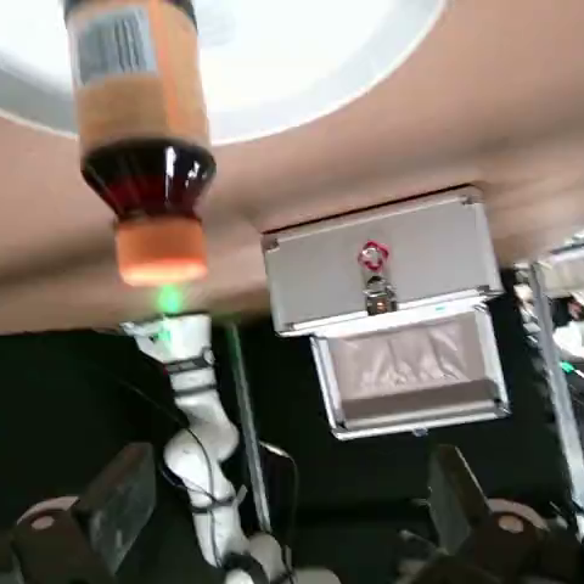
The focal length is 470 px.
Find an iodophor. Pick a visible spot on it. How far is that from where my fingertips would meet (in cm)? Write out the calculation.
Where the fingertips would meet: at (295, 451), depth ≈ 15.6 cm
Iodophor: at (144, 135), depth ≈ 14.7 cm
Forward = object depth − fingertip depth = 14.7 − 15.6 = -0.9 cm
Right of the fingertips ≈ -4.7 cm
Down from the fingertips ≈ -10.2 cm
Straight-line distance = √(forward² + right² + down²) = √((-0.9)² + (-4.7)² + (-10.2)²) = 11.3 cm
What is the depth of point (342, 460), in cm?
159.9
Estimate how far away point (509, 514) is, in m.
0.097
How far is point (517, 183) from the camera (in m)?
0.535
